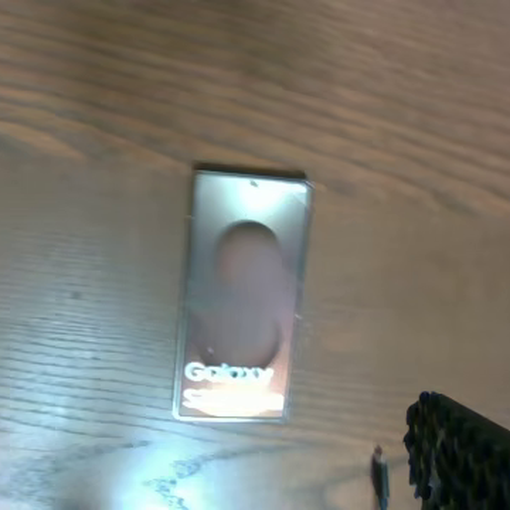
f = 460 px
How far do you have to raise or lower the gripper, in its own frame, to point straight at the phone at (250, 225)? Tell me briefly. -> Move 4.4 cm down.
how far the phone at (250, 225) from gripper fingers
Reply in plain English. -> Straight-line range from the fingertips to the phone at (250, 225): 21.9 cm.
